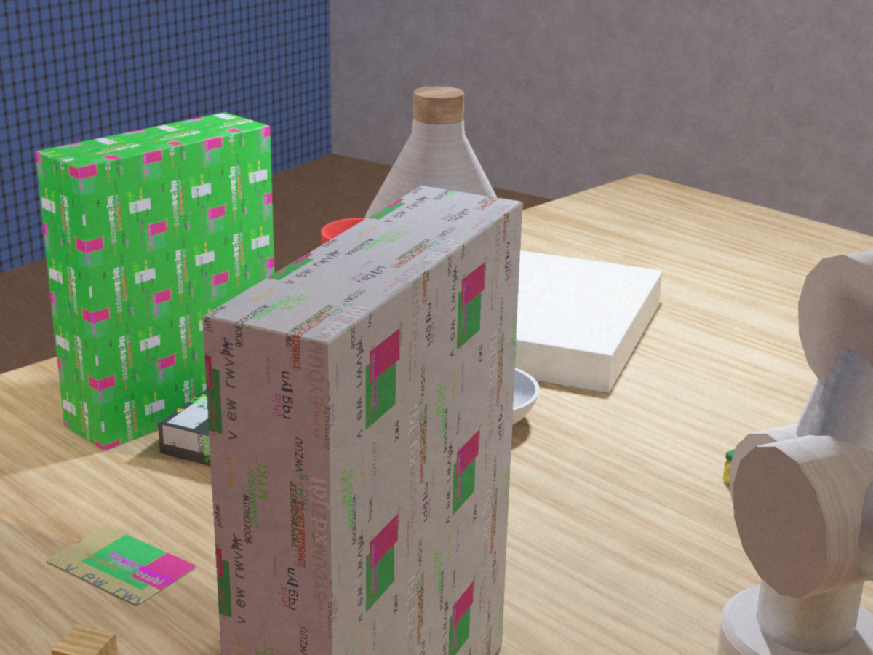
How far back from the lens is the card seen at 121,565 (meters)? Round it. 0.9
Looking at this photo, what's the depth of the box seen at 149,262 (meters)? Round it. 1.0
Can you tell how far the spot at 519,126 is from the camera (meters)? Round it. 4.6
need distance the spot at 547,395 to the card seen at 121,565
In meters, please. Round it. 0.4
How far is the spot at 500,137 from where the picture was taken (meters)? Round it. 4.6
